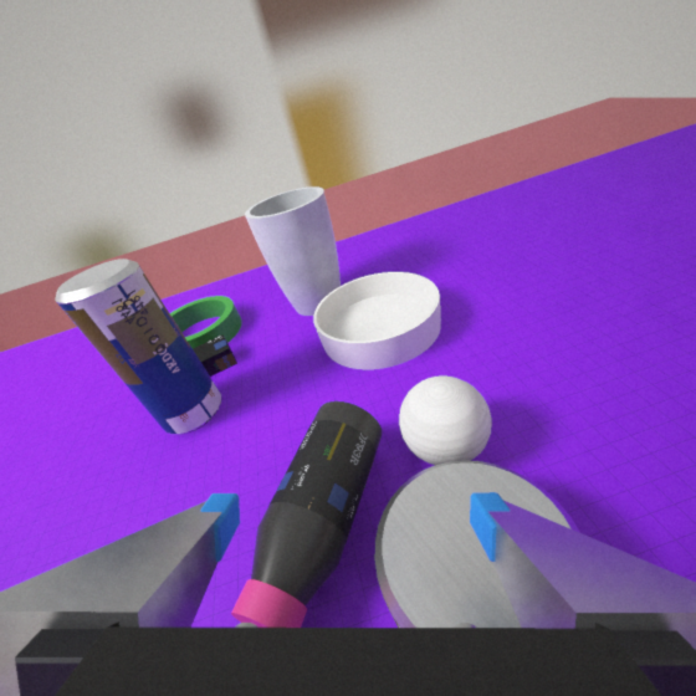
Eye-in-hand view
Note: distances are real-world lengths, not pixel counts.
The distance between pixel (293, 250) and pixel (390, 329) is 12cm.
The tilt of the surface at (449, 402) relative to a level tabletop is 20°.
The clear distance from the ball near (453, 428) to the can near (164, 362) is 16cm.
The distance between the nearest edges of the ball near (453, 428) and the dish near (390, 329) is 6cm.
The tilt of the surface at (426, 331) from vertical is 2°.
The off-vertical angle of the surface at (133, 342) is 0°.
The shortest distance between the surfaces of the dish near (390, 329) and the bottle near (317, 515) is 7cm.
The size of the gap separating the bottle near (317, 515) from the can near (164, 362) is 11cm.
